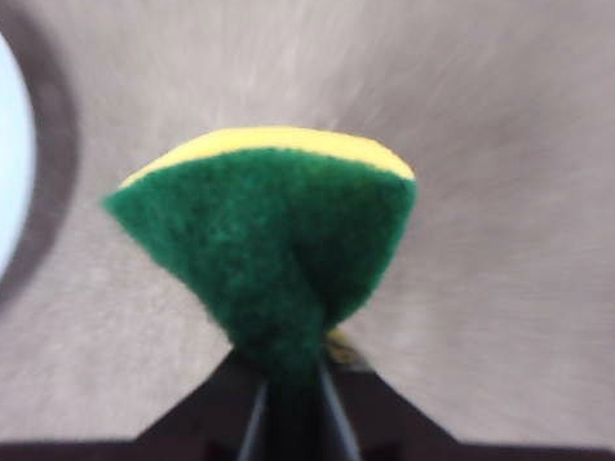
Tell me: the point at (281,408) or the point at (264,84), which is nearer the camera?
point at (281,408)
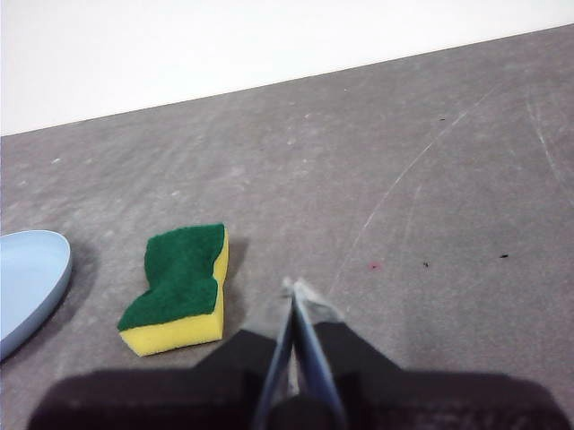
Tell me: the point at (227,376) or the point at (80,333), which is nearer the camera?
point at (227,376)
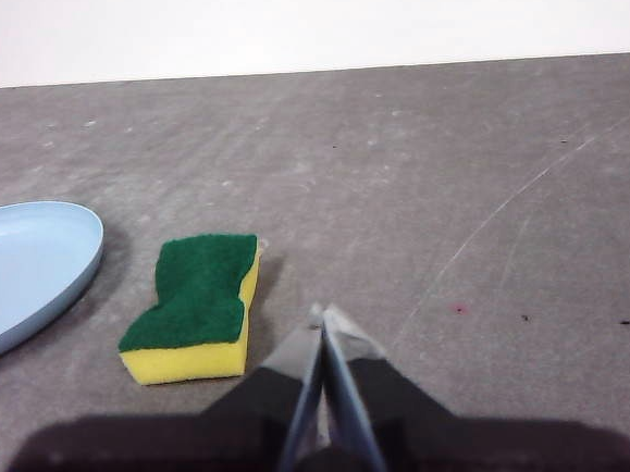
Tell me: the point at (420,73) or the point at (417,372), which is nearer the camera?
point at (417,372)
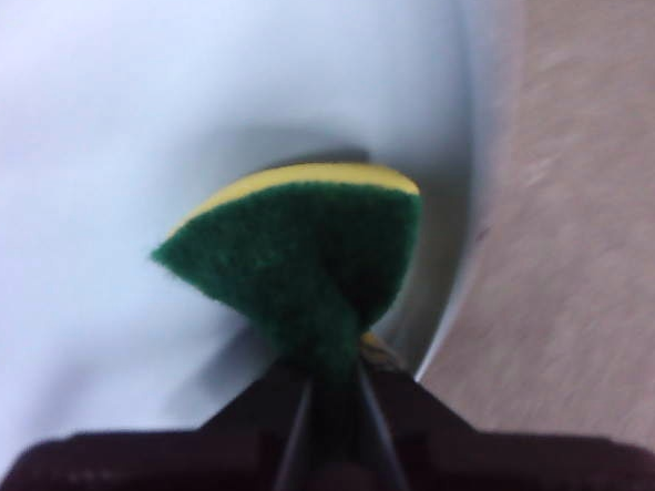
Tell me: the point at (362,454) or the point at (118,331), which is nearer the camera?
point at (362,454)
